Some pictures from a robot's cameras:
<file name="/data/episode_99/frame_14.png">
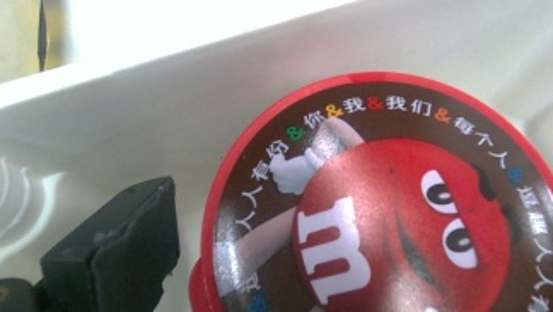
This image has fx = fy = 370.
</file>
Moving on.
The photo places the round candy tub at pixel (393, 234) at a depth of 2.4 in.
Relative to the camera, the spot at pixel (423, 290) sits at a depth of 2.3 in.
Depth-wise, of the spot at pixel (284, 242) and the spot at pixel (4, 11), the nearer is the spot at pixel (284, 242).
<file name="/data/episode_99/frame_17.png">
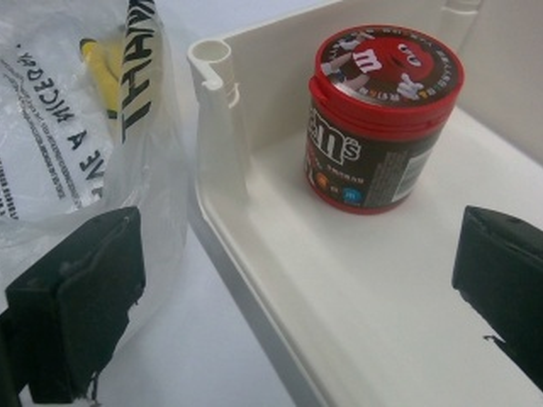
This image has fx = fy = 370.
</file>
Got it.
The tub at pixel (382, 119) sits 5.9 in from the camera.
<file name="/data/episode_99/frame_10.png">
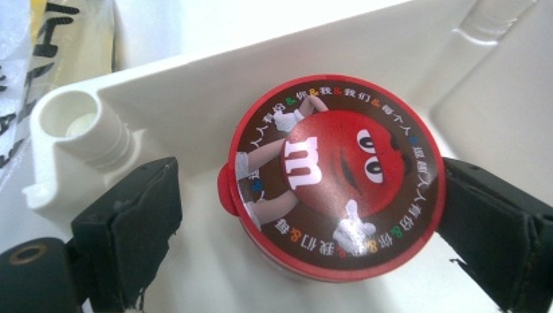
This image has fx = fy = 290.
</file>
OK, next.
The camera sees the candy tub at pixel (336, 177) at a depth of 3.2 in.
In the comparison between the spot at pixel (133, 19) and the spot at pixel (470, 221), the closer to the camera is the spot at pixel (470, 221).
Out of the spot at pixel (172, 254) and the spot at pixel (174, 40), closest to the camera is the spot at pixel (172, 254).
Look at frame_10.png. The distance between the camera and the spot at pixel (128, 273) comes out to 2.6 in.
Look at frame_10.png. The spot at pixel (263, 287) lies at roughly 5.4 in from the camera.
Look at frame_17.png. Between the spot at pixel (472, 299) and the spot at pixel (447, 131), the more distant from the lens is the spot at pixel (447, 131).
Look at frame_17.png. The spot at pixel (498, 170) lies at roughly 8.8 in from the camera.
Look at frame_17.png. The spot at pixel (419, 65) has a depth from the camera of 6.2 in.
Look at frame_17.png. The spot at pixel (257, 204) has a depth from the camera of 8.1 in.
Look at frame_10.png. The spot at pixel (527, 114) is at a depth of 5.2 in.
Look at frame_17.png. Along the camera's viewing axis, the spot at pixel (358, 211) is 7.9 in out.
